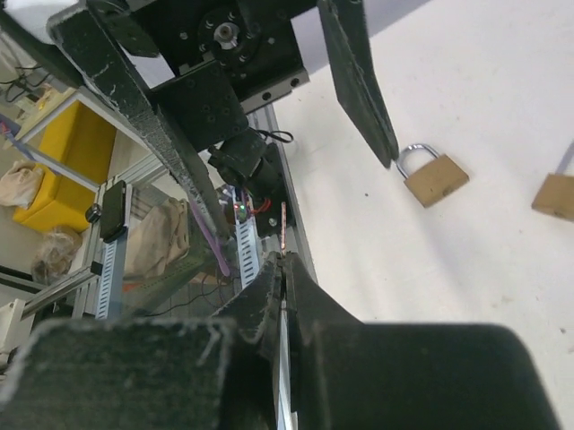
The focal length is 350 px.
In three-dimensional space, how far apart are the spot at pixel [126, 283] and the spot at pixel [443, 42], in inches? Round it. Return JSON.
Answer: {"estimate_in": 36}
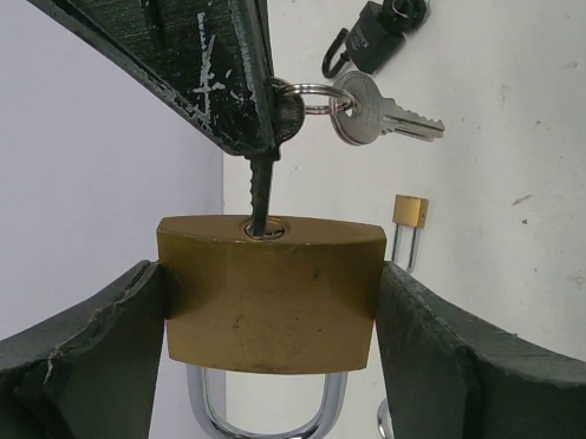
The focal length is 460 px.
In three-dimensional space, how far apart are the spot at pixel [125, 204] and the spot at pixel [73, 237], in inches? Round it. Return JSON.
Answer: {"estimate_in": 3}
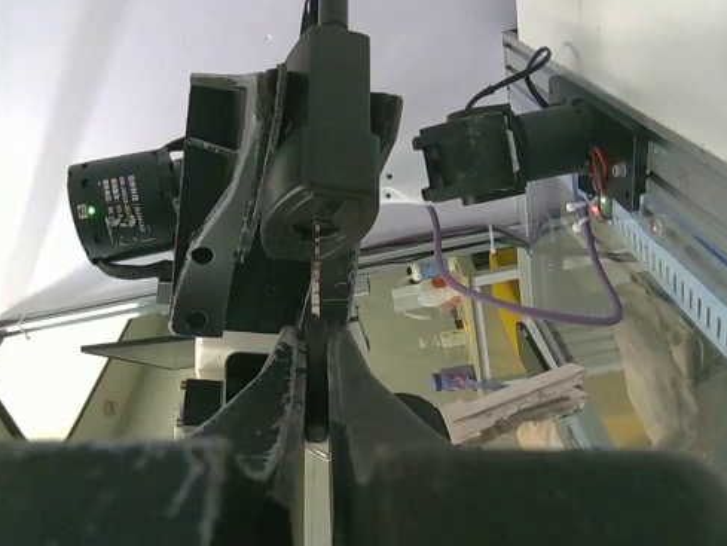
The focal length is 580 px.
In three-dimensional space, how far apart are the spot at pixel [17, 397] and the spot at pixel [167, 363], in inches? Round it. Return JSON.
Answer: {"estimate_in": 89}
